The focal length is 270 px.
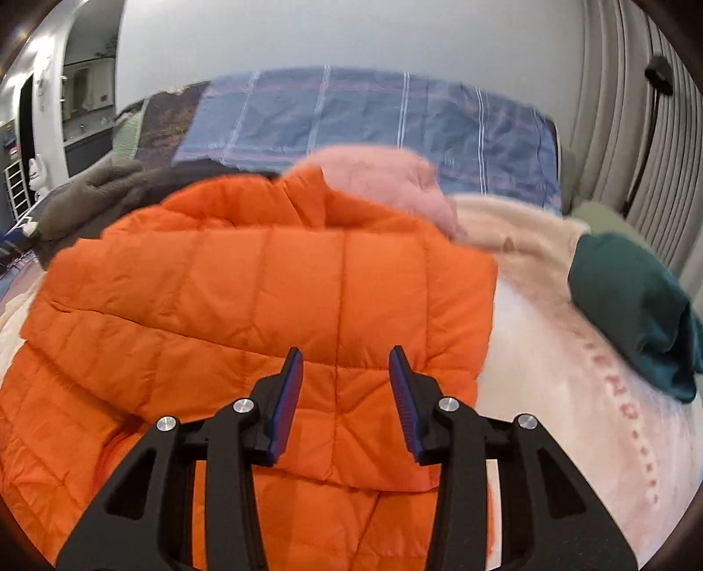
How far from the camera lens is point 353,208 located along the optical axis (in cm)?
21.8

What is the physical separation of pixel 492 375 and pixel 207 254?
0.787ft

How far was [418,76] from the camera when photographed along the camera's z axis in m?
0.797

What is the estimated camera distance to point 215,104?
33.80 inches

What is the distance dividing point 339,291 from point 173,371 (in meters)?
0.118

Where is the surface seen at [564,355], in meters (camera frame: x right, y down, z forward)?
(0.217, 0.075, 0.194)

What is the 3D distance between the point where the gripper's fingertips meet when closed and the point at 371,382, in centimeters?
3.0

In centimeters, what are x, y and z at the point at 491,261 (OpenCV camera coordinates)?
(10.4, -1.4, 17.6)

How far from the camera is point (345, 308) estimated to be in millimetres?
159

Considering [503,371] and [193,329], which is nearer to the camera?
[193,329]

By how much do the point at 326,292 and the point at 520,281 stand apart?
36.3cm

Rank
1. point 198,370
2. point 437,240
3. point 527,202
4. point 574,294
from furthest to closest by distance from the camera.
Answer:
point 527,202 → point 574,294 → point 437,240 → point 198,370

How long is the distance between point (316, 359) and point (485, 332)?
107 millimetres

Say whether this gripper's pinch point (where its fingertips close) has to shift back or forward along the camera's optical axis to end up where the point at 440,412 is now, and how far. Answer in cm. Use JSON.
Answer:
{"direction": "back", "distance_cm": 5.8}

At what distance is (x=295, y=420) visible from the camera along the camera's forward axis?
0.132m

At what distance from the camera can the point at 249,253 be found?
0.171 metres

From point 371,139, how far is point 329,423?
0.906 meters

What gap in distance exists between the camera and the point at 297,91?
0.836 meters

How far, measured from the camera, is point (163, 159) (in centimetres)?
88.2

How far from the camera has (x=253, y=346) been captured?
14.7 centimetres

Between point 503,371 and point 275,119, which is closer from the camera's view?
point 503,371

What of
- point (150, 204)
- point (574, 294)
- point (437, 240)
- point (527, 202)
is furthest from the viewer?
point (527, 202)

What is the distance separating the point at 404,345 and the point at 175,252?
0.178 meters

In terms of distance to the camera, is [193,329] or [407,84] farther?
[407,84]

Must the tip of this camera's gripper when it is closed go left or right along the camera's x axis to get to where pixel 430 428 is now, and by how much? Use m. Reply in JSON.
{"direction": "right", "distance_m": 0.024}

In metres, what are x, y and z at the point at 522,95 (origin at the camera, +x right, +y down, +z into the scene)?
(0.807, -0.864, 0.808)

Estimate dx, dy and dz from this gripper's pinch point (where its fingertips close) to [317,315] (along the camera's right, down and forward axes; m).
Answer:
(-0.020, -0.016, 0.028)
